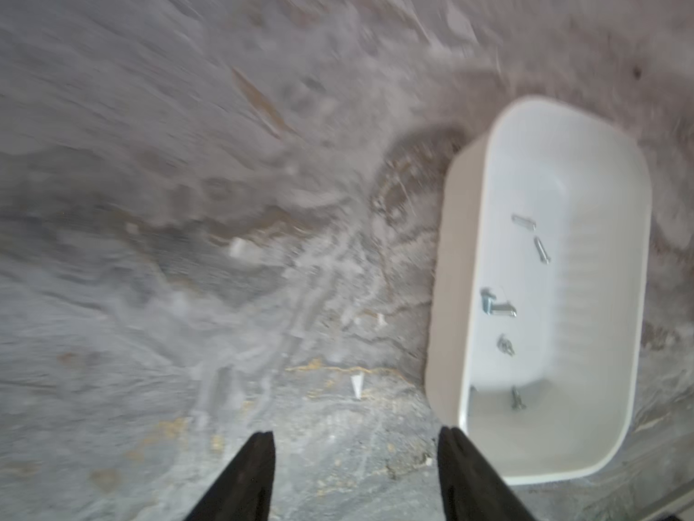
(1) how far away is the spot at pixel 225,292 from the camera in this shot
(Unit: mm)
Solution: 210
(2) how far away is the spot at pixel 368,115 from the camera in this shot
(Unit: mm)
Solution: 237
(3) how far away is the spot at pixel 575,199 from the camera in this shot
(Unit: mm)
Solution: 285
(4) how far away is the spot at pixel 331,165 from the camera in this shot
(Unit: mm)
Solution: 230
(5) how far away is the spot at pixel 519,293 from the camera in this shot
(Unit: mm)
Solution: 277
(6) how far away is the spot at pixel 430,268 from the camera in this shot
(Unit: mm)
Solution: 253
